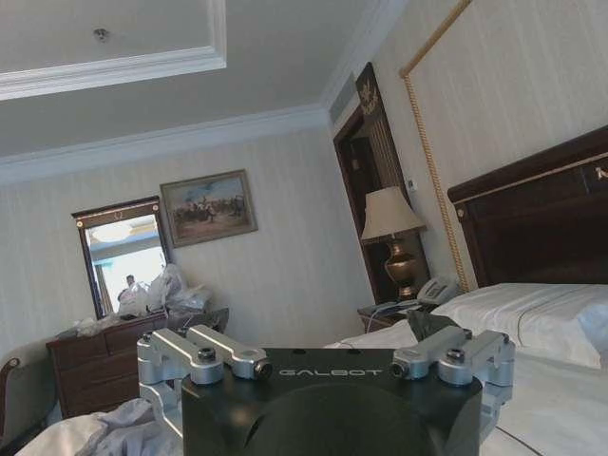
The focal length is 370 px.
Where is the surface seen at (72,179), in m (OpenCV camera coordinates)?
(-2.047, -0.461, 3.323)

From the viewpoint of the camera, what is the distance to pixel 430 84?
205.8cm

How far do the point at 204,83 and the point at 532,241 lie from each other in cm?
244.9

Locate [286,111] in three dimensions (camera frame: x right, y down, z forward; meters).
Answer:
(-0.136, -1.192, 3.732)

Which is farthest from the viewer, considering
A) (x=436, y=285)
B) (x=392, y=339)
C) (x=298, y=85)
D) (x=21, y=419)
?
(x=298, y=85)

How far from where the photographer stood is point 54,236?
323.8cm

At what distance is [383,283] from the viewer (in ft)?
11.665

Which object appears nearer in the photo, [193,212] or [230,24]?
[230,24]

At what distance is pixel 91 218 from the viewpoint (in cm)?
325.4

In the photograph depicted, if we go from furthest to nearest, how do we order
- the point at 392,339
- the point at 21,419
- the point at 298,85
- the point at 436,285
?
the point at 298,85 → the point at 21,419 → the point at 436,285 → the point at 392,339

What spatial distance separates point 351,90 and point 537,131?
74.22 inches

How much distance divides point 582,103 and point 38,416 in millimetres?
3783

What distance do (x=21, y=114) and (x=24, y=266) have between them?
132.6cm

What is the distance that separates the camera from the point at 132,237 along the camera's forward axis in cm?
331.6

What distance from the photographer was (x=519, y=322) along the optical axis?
4.009 feet

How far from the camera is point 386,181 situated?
282.7 centimetres

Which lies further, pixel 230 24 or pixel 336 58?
pixel 336 58

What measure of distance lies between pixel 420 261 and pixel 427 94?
107.3 centimetres

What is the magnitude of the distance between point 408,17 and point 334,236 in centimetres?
204.5

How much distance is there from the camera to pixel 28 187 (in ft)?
10.651

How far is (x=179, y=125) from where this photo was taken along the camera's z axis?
346.0cm

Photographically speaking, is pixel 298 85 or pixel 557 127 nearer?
pixel 557 127

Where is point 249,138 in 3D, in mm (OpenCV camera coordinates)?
(-497, -906, 3660)
